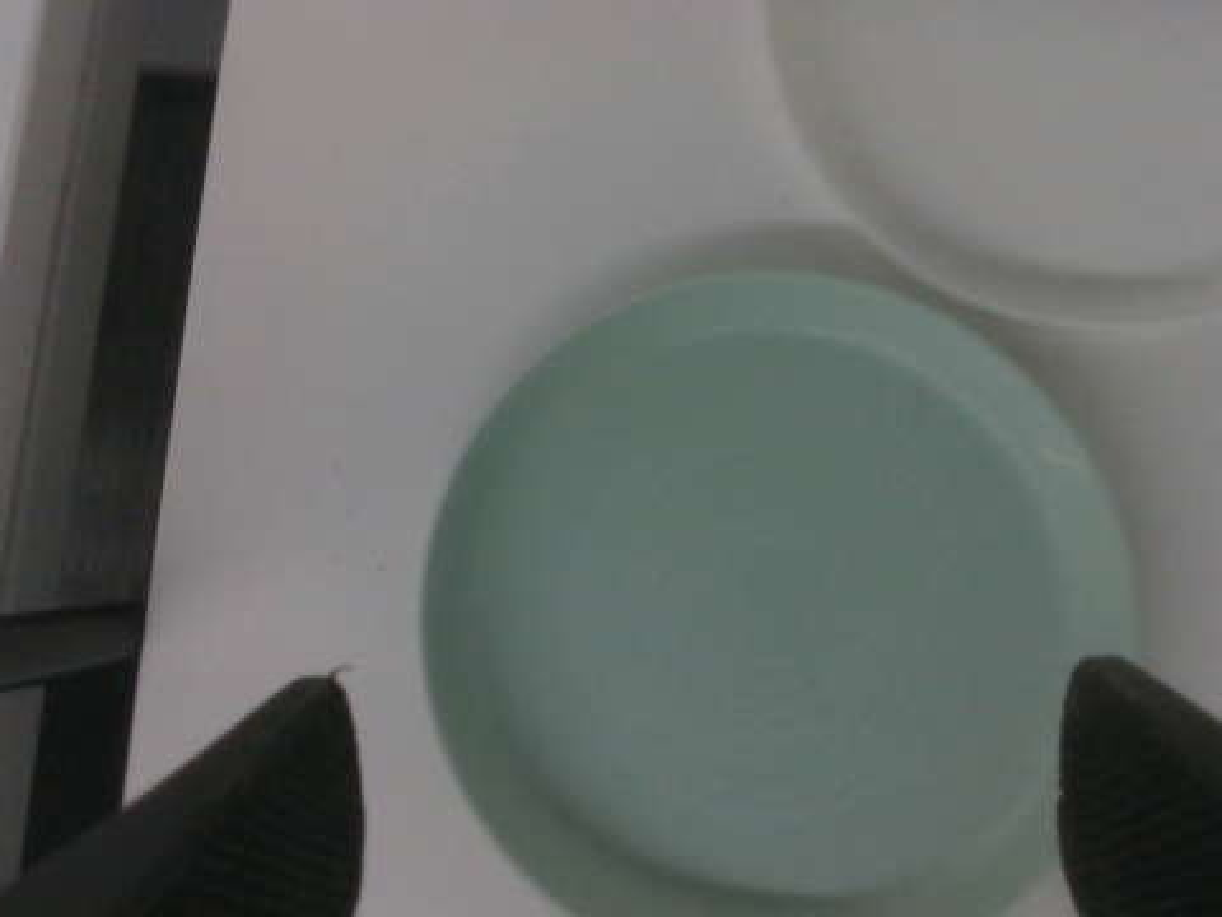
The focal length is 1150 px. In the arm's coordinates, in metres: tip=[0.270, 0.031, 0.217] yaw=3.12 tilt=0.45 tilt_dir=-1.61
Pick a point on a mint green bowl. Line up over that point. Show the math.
Mint green bowl: pixel (780, 594)
Where the gripper would land: (691, 635)
Gap right in the picture ≈ 0.025 m
Gap up in the picture ≈ 0.011 m
Picture right, in the arm's axes = (cos(yaw), sin(yaw)) = (cos(3.12), sin(3.12)) = (-1.000, 0.022)
Picture up, in the arm's axes = (-sin(yaw), cos(yaw)) = (-0.022, -1.000)
Move = gap right × picture right + gap up × picture up = 0.025 × (-1.000, 0.022) + 0.011 × (-0.022, -1.000) = (-0.025, -0.010) m
Goal = tip + move = (0.270, 0.031) + (-0.025, -0.010) = (0.245, 0.021) m
Length of the move = √((-0.025)² + (-0.010)²) = 0.027 m
Lined up to begin with (within 0.02 m)? 0.027 ≥ 0.02, so no
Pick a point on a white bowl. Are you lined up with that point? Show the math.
White bowl: pixel (1121, 141)
Where the gripper would land: (691, 635)
Gap right in the picture ≈ 0.126 m
Gap up in the picture ≈ 0.135 m
Picture right, in the arm's axes = (cos(yaw), sin(yaw)) = (cos(3.12), sin(3.12)) = (-1.000, 0.022)
Picture up, in the arm's axes = (-sin(yaw), cos(yaw)) = (-0.022, -1.000)
Move = gap right × picture right + gap up × picture up = 0.126 × (-1.000, 0.022) + 0.135 × (-0.022, -1.000) = (-0.129, -0.132) m
Goal = tip + move = (0.270, 0.031) + (-0.129, -0.132) = (0.141, -0.101) m
Length of the move = √((-0.129)² + (-0.132)²) = 0.185 m
Lined up (within 0.02 m)? 0.185 ≥ 0.02, so no
